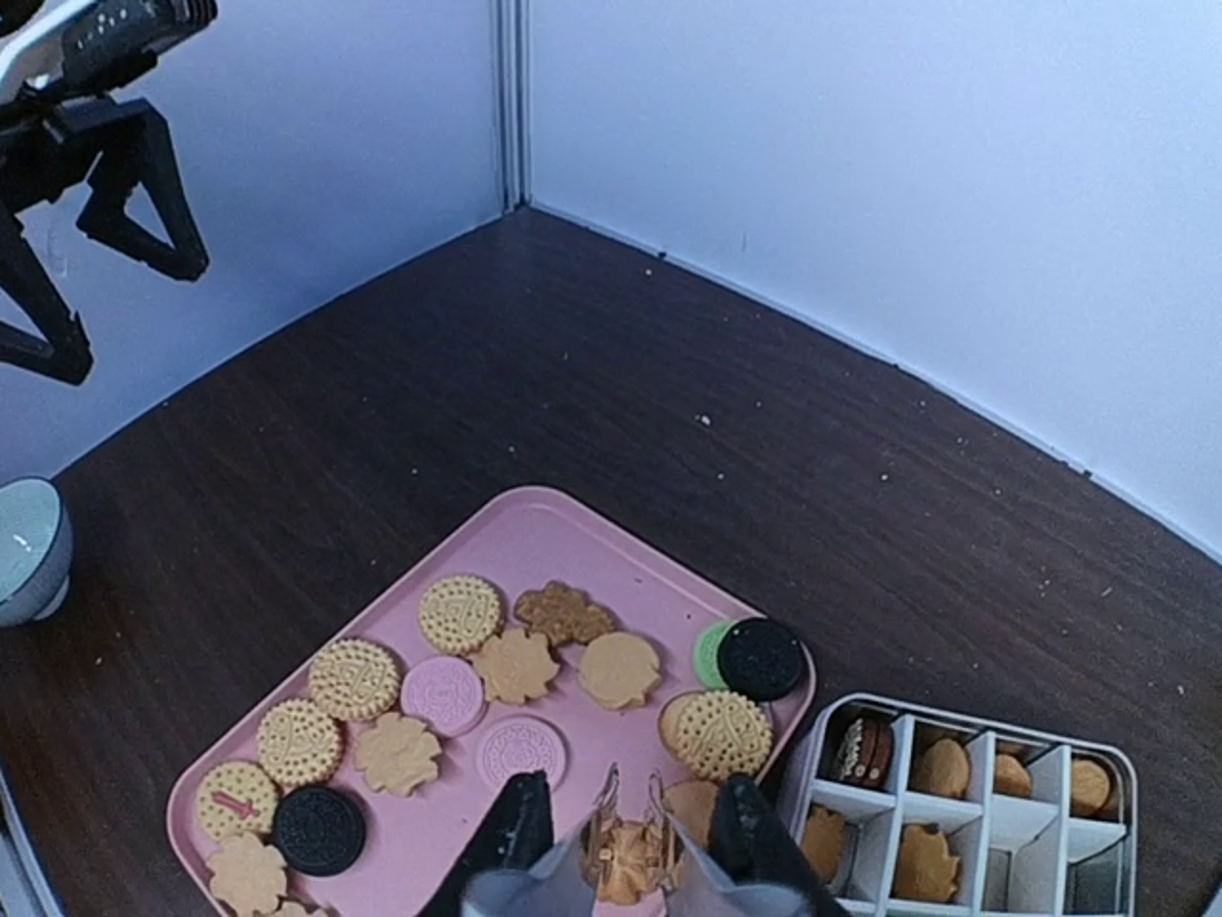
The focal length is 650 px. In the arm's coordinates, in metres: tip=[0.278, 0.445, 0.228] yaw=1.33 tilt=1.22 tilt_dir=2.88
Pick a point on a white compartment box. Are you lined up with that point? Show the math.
White compartment box: pixel (1033, 858)
Going straight down, the gripper lands: below the picture
Offset right in the picture ≈ 0.203 m
Offset up in the picture ≈ -0.003 m
Picture right, in the arm's axes = (cos(yaw), sin(yaw)) = (cos(1.33), sin(1.33)) = (0.238, 0.971)
Picture up, in the arm's axes = (-sin(yaw), cos(yaw)) = (-0.971, 0.238)
Move = offset right × picture right + offset up × picture up = 0.203 × (0.238, 0.971) + (-0.003) × (-0.971, 0.238) = (0.051, 0.196) m
Target = tip + move = (0.278, 0.445) + (0.051, 0.196) = (0.329, 0.641) m
Distance to move = √(0.051² + 0.196²) = 0.203 m
Lined up (within 0.02 m)? 0.203 ≥ 0.02, so no
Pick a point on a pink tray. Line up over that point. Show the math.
Pink tray: pixel (531, 535)
Going straight down, the gripper lands: below the picture
Offset right in the picture ≈ -0.049 m
Offset up in the picture ≈ 0.217 m
Picture right, in the arm's axes = (cos(yaw), sin(yaw)) = (cos(1.33), sin(1.33)) = (0.238, 0.971)
Picture up, in the arm's axes = (-sin(yaw), cos(yaw)) = (-0.971, 0.238)
Move = offset right × picture right + offset up × picture up = -0.049 × (0.238, 0.971) + 0.217 × (-0.971, 0.238) = (-0.222, 0.004) m
Target = tip + move = (0.278, 0.445) + (-0.222, 0.004) = (0.056, 0.449) m
Distance to move = √((-0.222)² + 0.004²) = 0.222 m
Lined up to begin with (within 0.02 m)? 0.222 ≥ 0.02, so no
